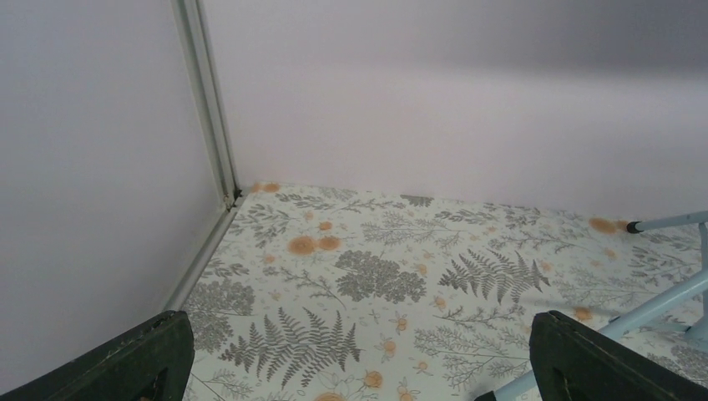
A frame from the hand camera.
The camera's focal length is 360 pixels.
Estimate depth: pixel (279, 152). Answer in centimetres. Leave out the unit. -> 62.8
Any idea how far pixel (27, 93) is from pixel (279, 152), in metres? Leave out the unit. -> 0.362
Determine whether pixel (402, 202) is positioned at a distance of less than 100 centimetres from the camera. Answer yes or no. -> Yes
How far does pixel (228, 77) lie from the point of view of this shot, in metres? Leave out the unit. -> 0.555
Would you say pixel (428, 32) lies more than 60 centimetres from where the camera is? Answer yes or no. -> No
